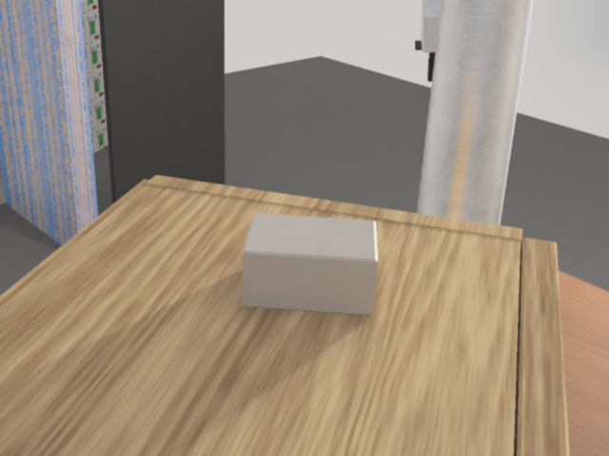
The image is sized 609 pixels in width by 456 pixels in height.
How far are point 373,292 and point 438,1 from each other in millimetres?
729

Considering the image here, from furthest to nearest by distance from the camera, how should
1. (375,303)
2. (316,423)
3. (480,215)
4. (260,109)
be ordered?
(260,109) → (480,215) → (375,303) → (316,423)

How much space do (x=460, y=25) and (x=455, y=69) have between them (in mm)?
34

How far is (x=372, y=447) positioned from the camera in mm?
208

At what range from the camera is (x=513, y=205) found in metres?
3.948

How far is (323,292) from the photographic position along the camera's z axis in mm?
265

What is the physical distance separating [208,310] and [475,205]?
39.9 centimetres

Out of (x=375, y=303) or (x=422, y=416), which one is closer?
(x=422, y=416)

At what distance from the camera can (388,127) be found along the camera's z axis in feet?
16.397

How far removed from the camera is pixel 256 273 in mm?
263

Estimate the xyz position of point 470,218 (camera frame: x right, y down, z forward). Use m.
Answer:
(0.135, -0.007, 0.627)

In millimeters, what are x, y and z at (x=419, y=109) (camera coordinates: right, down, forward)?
(799, -826, 5387)

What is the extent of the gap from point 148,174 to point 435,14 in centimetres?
263.2

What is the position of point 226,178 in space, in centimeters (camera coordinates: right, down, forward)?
(-41.3, -26.6, 411.4)

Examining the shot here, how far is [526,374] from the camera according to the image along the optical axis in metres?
0.241

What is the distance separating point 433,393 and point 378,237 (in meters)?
0.104

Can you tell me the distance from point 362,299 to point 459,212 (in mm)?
378

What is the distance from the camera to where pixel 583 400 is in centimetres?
105.7

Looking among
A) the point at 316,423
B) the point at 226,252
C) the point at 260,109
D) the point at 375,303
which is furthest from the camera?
the point at 260,109

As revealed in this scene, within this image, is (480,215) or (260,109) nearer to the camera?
(480,215)

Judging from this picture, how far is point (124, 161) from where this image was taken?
3283 millimetres

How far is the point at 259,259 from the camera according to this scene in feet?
0.855

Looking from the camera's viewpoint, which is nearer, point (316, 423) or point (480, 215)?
point (316, 423)
